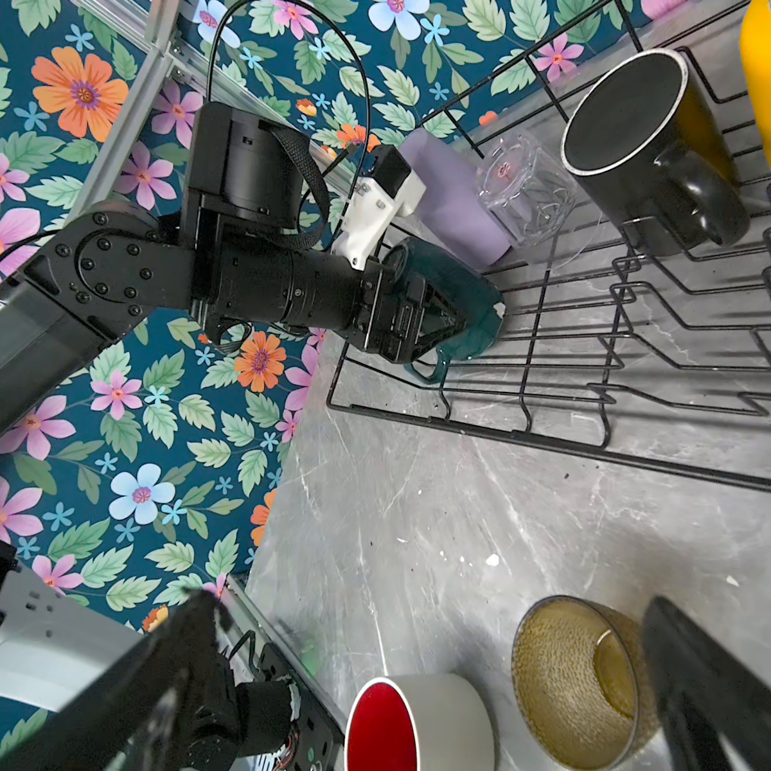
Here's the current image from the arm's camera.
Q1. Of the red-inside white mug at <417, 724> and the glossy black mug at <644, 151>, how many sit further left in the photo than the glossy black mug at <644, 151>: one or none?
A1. one

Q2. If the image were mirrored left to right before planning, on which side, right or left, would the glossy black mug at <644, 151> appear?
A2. left

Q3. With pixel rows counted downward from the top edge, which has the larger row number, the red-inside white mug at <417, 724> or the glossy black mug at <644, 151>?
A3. the red-inside white mug

